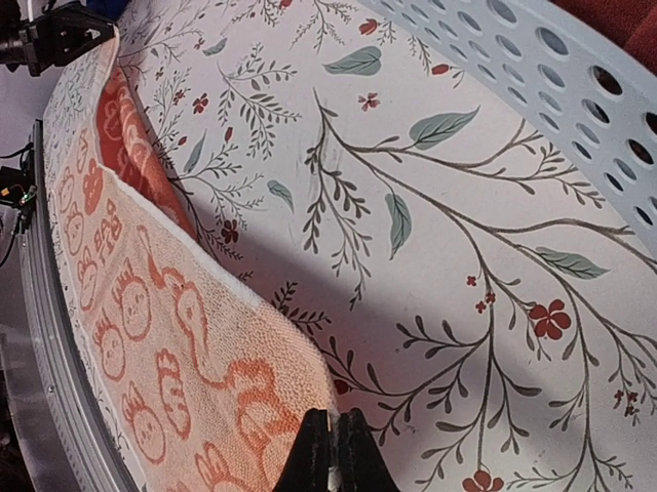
The sideways correction needed to align the end effector with the towel near x=154, y=308 is 121 millimeters to the left.
Along the gripper's pointing direction, the towel near x=154, y=308 lies ahead of the fingertips by 115 millimeters.
